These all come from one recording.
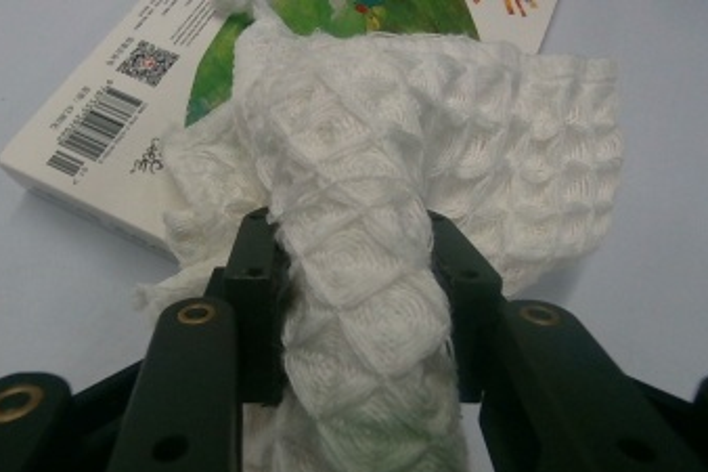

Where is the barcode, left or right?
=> Left
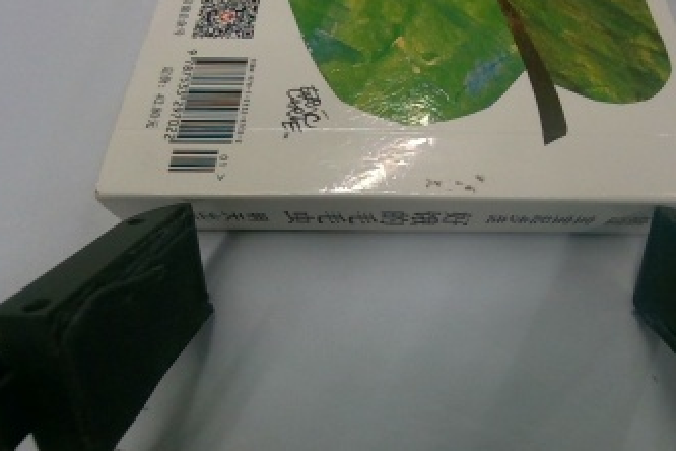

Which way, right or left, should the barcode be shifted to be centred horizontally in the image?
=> Right
